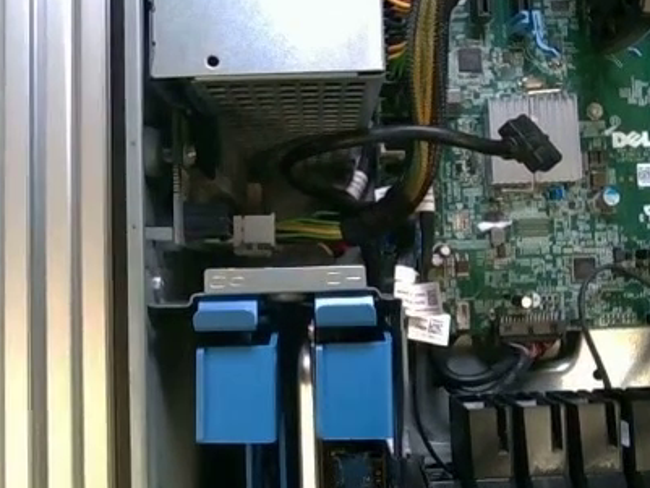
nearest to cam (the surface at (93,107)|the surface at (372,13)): The surface at (372,13).
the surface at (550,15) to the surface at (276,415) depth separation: 14.6 cm.
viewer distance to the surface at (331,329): 17.7 cm.
